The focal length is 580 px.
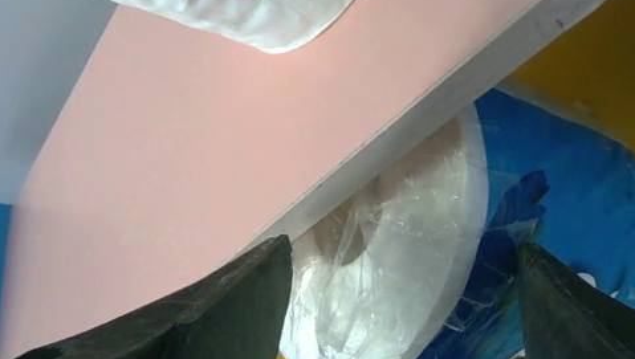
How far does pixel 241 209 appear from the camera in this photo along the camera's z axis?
172 millimetres

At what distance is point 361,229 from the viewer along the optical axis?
0.157m

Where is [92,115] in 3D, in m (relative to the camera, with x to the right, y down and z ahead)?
(-0.123, -0.036, 0.349)

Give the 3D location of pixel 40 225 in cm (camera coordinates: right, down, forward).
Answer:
(-17.5, 3.0, 40.7)

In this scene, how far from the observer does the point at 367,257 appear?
0.507 ft

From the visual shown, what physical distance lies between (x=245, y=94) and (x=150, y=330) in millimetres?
105

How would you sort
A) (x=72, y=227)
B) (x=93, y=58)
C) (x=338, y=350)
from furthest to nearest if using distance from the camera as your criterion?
(x=93, y=58)
(x=72, y=227)
(x=338, y=350)

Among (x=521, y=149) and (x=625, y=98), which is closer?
(x=521, y=149)

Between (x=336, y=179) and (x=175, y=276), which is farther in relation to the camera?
(x=175, y=276)

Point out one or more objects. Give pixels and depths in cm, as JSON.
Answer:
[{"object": "blue-wrapped roll", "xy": [573, 195], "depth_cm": 15.2}]

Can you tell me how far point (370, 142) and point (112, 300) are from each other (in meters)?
0.170

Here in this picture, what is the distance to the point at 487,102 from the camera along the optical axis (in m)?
0.141

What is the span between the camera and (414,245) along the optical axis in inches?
5.57

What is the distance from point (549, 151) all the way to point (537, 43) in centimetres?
5.4

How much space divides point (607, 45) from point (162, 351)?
0.208 metres

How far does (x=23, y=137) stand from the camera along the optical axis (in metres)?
0.519

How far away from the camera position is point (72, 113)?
396 mm

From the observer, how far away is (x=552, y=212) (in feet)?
0.481
